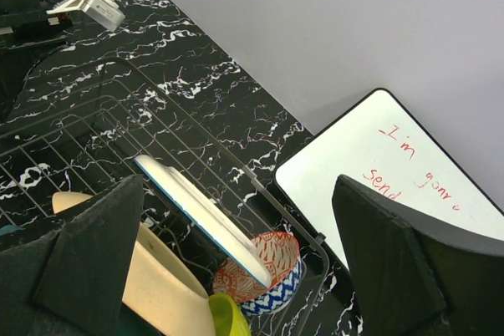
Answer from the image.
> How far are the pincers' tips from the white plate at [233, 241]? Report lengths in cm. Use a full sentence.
From the fingertips, the distance to the white plate at [233, 241] comes to 15.3 centimetres.
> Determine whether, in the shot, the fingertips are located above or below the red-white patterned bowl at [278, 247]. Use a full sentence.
In the shot, the fingertips are above the red-white patterned bowl at [278, 247].
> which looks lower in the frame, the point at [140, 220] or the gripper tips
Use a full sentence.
The point at [140, 220] is lower in the frame.
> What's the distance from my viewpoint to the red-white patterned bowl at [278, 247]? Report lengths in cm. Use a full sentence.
The scene depth at the red-white patterned bowl at [278, 247] is 42.5 centimetres.
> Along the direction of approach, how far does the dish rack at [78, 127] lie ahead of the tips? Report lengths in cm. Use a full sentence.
Along where the gripper points, the separation between its tips and the dish rack at [78, 127] is 24.9 centimetres.
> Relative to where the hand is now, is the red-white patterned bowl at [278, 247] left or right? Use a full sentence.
Relative to the end effector, the red-white patterned bowl at [278, 247] falls on the right.
